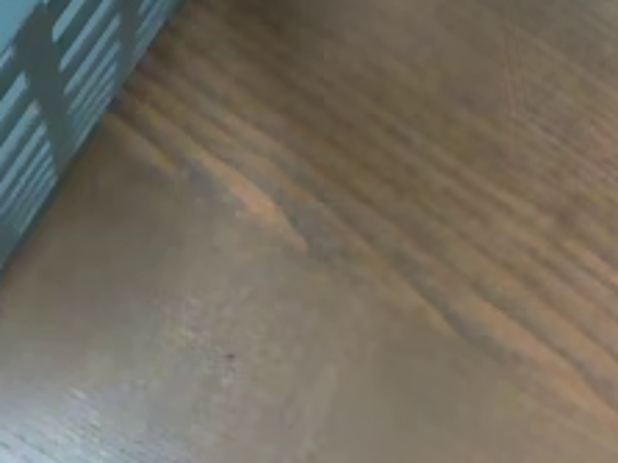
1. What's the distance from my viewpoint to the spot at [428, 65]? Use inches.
16.1
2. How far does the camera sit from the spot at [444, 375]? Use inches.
15.3
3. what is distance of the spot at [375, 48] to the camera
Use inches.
16.0
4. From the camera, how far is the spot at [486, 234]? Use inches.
15.8
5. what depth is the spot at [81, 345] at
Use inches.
14.6
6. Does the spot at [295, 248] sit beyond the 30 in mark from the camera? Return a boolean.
false
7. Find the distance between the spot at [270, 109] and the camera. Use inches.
15.6
